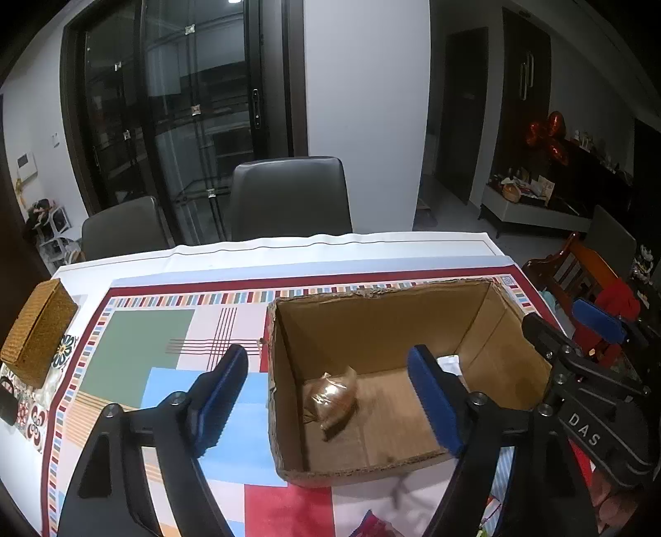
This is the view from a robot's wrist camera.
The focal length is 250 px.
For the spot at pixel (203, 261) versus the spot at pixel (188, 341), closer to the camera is the spot at pixel (188, 341).
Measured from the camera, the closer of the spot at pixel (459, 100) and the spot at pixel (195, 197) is the spot at pixel (195, 197).
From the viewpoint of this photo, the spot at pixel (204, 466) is 21.6 cm away.
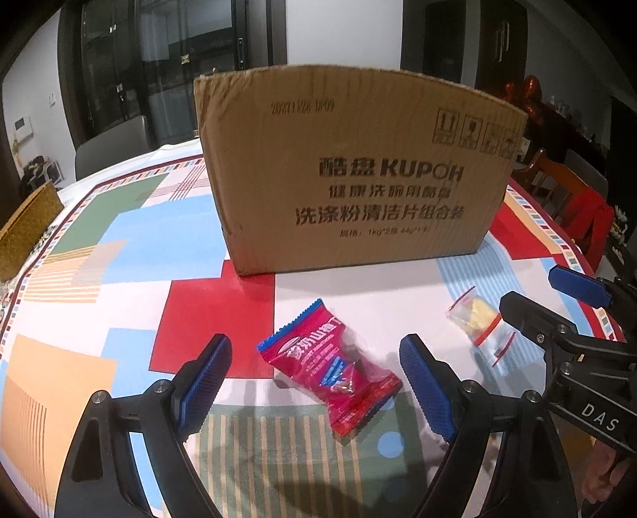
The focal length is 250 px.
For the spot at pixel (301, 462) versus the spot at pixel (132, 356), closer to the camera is the spot at pixel (301, 462).
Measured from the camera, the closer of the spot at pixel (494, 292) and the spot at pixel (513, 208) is the spot at pixel (494, 292).
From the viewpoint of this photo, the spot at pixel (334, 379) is 11.6 cm away.
